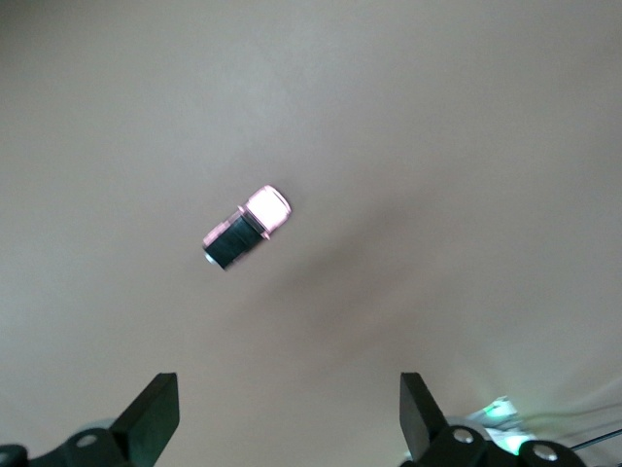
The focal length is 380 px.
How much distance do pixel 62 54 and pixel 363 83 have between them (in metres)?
0.385

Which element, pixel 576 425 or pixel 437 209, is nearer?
pixel 437 209

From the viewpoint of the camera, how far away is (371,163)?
524 mm

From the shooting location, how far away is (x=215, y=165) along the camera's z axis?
51.5cm

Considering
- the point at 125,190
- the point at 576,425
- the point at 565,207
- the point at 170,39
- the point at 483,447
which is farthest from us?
the point at 576,425

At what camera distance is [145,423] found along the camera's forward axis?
0.400 feet

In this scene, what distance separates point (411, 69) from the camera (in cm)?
49.5

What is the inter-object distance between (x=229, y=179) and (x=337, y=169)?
15.0 centimetres

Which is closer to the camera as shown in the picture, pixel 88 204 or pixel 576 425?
pixel 88 204

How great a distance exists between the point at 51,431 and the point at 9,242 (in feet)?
1.035

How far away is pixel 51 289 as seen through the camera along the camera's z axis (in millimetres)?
547

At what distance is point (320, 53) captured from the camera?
19.10 inches

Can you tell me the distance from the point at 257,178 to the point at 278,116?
0.290ft

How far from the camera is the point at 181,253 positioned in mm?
543

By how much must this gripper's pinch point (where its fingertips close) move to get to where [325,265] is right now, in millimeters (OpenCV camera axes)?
(27, -22, 393)

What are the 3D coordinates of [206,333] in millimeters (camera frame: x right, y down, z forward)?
(-165, 146, 575)

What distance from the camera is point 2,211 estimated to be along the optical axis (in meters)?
0.516

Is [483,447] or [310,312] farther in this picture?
[310,312]

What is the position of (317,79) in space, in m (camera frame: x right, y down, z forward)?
(0.004, -0.208, 0.493)

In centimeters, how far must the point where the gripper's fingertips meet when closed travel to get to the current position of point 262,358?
45.0

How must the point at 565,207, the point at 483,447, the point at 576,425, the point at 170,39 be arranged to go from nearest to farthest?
the point at 483,447
the point at 170,39
the point at 565,207
the point at 576,425

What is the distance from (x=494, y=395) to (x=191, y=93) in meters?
0.661

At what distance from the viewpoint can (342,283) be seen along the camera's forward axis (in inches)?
22.27

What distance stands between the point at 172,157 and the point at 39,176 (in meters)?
0.183

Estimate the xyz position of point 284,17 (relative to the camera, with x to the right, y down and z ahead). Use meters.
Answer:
(-0.038, -0.279, 0.473)

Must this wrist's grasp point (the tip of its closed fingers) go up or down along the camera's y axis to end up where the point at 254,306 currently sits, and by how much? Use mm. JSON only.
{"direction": "down", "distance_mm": 42}

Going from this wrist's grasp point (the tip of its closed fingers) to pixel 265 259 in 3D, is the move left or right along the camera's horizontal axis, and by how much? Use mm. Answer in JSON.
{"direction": "left", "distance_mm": 60}
